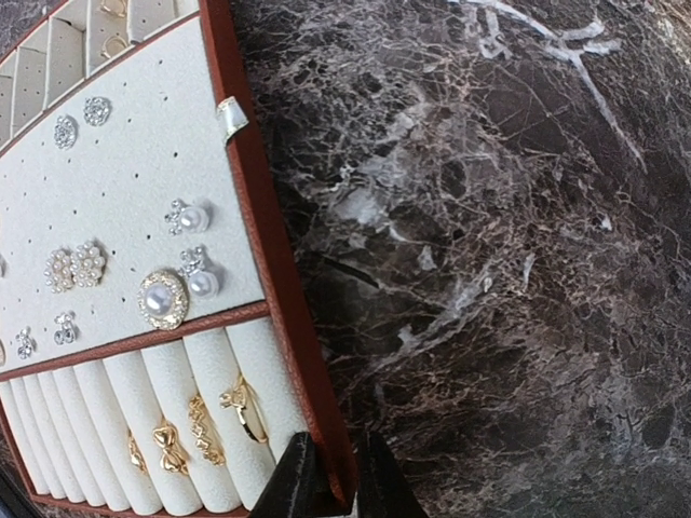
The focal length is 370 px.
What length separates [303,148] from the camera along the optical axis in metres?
0.11

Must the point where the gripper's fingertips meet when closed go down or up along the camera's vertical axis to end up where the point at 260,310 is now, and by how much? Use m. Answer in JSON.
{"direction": "up", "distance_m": 0.040}

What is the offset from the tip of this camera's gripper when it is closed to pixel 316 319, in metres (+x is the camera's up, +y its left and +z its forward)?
(0.034, 0.006, 0.015)

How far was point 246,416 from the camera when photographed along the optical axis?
8.9 cm

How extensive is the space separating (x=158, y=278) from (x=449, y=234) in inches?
3.18

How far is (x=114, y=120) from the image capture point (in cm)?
9.5

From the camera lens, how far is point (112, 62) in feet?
0.31

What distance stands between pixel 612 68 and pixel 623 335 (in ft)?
0.30

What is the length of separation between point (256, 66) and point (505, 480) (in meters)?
0.16

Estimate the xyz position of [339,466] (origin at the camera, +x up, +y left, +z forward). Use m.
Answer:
(-0.051, -0.001, 0.082)

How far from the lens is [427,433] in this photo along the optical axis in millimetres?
103

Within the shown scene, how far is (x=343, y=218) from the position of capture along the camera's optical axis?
0.11m

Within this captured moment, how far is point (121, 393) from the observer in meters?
0.10

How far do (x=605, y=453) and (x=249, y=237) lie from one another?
0.440 ft

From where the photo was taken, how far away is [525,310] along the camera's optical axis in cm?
9.8

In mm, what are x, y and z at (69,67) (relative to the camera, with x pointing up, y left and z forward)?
(79, 109, 110)

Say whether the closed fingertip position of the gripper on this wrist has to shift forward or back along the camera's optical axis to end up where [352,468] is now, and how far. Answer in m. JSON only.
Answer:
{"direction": "back", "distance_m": 0.021}

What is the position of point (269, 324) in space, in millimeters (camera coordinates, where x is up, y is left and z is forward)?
(-16, 16, 88)

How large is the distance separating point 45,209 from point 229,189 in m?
0.07

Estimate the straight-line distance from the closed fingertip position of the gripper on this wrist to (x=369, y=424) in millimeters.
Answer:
16

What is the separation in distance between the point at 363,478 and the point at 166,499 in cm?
7.0

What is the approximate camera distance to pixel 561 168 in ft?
0.32
